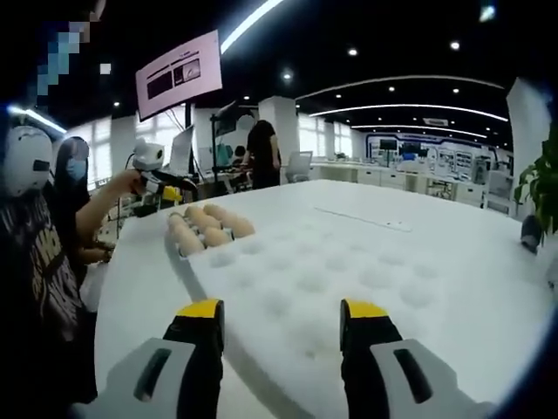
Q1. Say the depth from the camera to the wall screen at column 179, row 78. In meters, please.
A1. 0.62 m.

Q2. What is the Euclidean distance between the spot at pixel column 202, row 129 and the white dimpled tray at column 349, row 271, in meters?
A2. 4.80 m.

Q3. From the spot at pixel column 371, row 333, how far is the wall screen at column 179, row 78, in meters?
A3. 1.08 m.

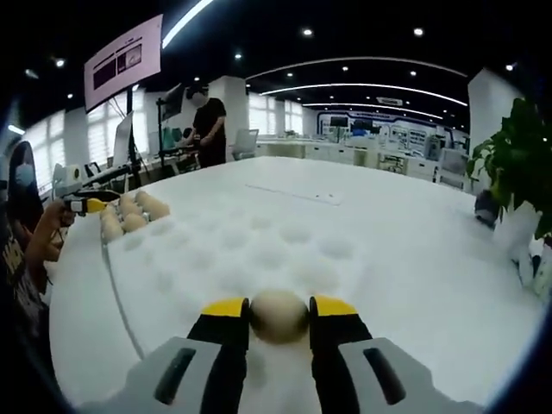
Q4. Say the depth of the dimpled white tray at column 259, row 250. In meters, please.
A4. 0.20 m.

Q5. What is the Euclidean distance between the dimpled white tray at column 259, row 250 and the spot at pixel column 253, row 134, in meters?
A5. 2.46 m.

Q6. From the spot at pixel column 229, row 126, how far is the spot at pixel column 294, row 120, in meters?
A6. 2.99 m.

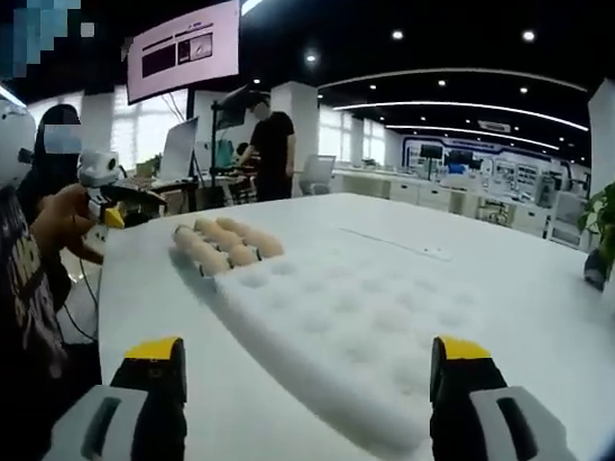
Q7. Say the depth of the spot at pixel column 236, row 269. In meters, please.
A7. 0.31 m.

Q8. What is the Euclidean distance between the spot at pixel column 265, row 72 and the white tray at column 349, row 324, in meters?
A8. 4.82 m.

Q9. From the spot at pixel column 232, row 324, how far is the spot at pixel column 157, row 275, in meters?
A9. 0.19 m.

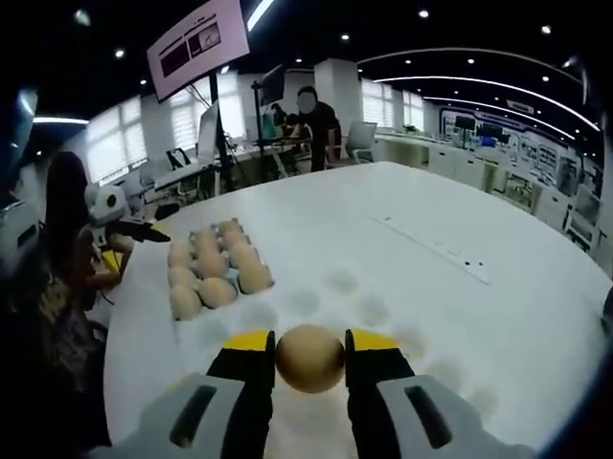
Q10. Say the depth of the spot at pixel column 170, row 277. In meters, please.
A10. 0.23 m.

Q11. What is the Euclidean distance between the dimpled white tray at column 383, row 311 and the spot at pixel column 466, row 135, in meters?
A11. 5.96 m.

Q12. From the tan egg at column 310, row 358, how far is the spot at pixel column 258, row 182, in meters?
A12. 2.27 m.

